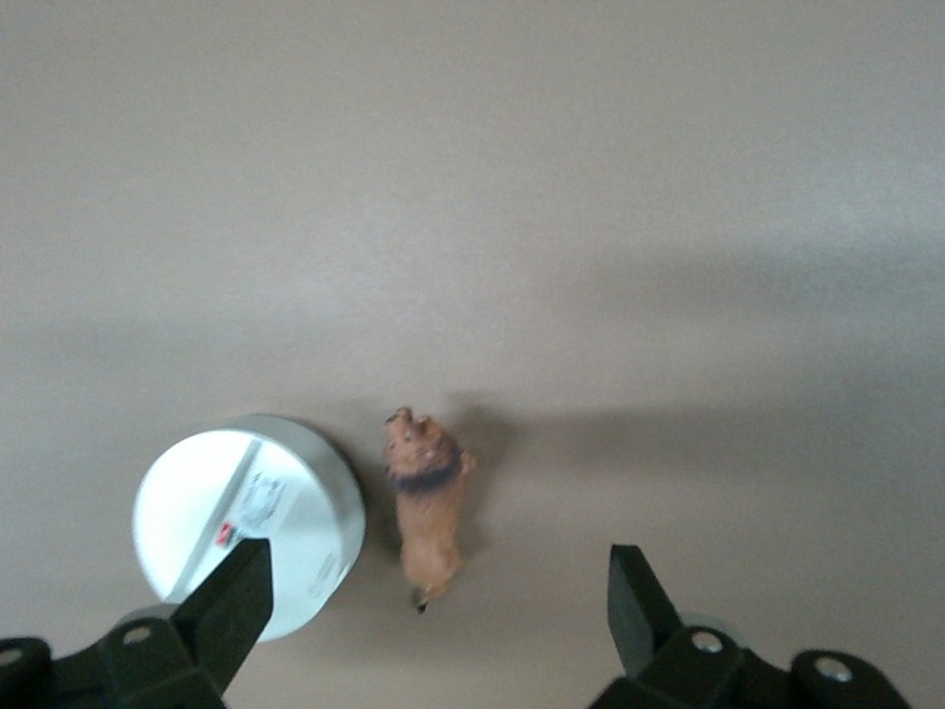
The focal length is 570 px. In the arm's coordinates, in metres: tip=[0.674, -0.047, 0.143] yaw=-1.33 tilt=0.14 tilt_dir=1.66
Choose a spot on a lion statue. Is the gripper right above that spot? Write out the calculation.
Lion statue: pixel (424, 510)
Going straight down, the gripper lands at: (496, 457)
Gap right in the picture ≈ -0.025 m
Gap up in the picture ≈ -0.008 m
Picture right, in the arm's axes = (cos(yaw), sin(yaw)) = (cos(-1.33), sin(-1.33)) = (0.238, -0.971)
Picture up, in the arm's axes = (-sin(yaw), cos(yaw)) = (0.971, 0.238)
Move = gap right × picture right + gap up × picture up = -0.025 × (0.238, -0.971) + (-0.008) × (0.971, 0.238) = (-0.014, 0.022) m
New position = tip + move = (0.674, -0.047) + (-0.014, 0.022) = (0.660, -0.025) m
Distance to move = √((-0.014)² + 0.022²) = 0.026 m
Lined up (within 0.02 m)? 0.026 ≥ 0.02, so no
